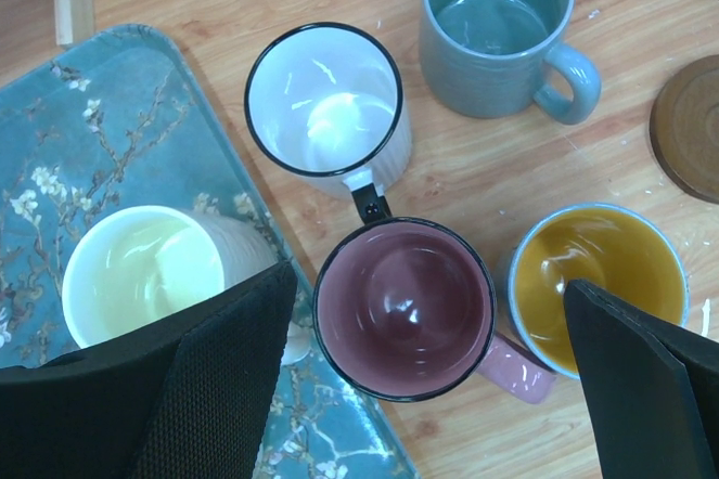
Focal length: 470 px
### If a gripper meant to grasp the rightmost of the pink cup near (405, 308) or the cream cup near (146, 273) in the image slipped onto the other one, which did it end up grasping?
The cream cup

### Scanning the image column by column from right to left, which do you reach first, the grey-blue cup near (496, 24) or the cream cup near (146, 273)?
The grey-blue cup

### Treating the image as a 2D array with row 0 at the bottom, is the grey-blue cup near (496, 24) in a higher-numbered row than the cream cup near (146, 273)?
Yes

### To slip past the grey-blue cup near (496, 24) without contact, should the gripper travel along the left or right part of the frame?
Left

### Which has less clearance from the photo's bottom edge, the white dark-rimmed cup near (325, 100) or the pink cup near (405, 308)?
The pink cup

